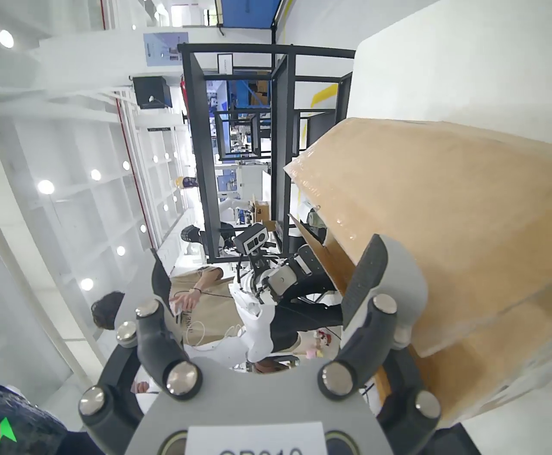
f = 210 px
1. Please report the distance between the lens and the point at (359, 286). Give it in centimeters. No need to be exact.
Roughly 9 cm.
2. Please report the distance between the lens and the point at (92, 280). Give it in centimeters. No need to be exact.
Roughly 424 cm.
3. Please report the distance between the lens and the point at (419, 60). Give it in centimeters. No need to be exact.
Roughly 33 cm.
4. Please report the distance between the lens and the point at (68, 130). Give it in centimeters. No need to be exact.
Roughly 376 cm.
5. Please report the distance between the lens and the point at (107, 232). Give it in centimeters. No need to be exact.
Roughly 472 cm.
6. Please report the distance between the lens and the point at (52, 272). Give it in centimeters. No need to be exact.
Roughly 320 cm.
